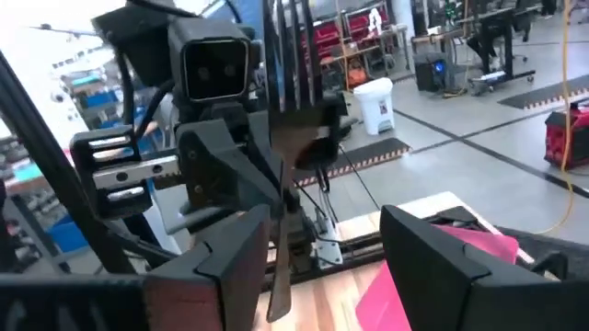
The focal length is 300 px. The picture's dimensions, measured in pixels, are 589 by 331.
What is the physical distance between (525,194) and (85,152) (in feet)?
7.98

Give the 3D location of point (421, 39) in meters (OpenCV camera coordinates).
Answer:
(2.031, -2.094, 4.873)

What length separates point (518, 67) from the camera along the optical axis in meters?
4.21

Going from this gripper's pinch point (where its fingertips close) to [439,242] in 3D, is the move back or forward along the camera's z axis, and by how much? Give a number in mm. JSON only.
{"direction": "back", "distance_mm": 34}

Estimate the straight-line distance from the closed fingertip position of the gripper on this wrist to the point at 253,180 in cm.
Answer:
6.5

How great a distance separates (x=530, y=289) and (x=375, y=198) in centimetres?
246.9

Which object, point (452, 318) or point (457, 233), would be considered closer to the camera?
point (452, 318)

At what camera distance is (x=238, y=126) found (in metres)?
0.21

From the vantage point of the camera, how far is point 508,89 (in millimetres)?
3780

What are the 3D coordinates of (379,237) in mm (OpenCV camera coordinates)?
(182, 158, 669)

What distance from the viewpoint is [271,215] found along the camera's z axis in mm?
157

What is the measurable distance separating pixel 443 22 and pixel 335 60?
183.0 cm

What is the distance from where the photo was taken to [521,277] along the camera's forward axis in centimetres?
5.9

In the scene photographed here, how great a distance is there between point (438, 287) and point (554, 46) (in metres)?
6.66

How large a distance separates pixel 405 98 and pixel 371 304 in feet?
15.55

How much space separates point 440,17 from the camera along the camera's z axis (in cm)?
467.8

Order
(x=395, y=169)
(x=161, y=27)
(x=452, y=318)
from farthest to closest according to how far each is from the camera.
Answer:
(x=395, y=169) > (x=161, y=27) > (x=452, y=318)

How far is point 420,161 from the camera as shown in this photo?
9.159 ft

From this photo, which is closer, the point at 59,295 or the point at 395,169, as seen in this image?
the point at 59,295

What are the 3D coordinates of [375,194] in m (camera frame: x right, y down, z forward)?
(0.647, 0.228, 2.491)

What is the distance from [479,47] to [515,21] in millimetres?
487

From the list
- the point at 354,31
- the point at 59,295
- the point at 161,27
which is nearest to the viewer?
the point at 59,295

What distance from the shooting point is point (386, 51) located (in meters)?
5.50

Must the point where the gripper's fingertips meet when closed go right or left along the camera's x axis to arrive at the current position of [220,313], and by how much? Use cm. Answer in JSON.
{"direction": "left", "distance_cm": 2.7}

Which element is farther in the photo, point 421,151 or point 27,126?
point 421,151

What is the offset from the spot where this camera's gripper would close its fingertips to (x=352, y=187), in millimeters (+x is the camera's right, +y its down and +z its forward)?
(485, 162, 2605)

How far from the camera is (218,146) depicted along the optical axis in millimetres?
181
